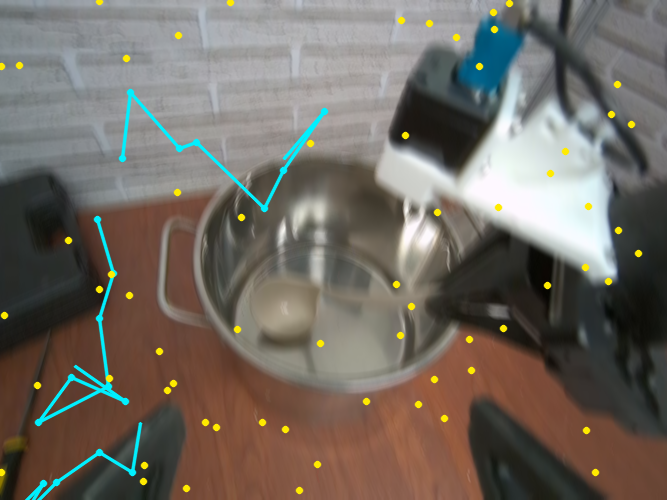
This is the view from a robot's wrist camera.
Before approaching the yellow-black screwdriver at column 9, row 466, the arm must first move 31 cm to the left and 22 cm down.
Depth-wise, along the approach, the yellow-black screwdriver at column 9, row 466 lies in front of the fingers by 10 cm.
